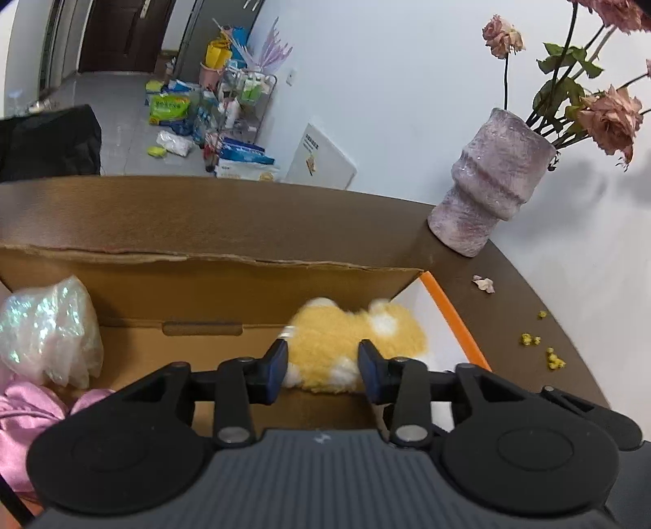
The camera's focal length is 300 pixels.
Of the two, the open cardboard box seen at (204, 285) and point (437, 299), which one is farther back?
Point (437, 299).

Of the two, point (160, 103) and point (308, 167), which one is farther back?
Point (160, 103).

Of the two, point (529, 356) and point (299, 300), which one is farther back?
Point (529, 356).

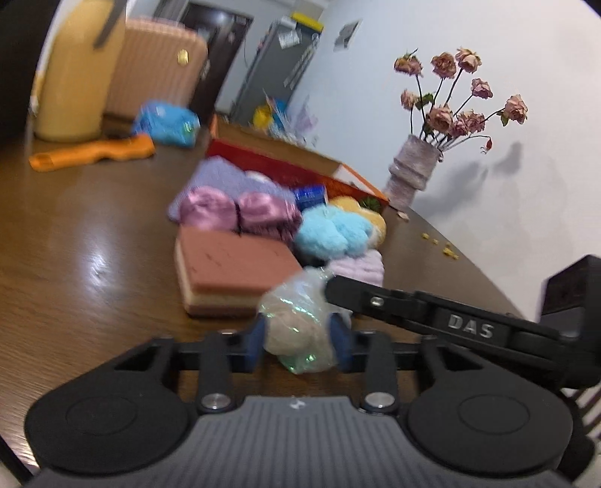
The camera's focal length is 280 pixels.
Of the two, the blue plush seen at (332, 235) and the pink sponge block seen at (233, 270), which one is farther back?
The blue plush.

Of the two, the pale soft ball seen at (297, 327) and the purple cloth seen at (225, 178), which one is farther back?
The purple cloth.

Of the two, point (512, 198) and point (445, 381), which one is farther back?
Point (512, 198).

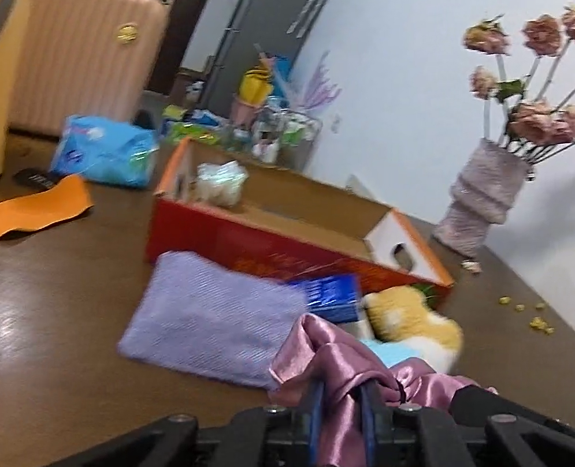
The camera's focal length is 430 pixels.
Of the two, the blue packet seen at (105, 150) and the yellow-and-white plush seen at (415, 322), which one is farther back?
The blue packet.

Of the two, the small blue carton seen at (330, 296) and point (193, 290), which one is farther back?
The small blue carton seen at (330, 296).

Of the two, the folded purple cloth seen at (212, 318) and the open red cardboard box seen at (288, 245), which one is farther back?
The open red cardboard box.

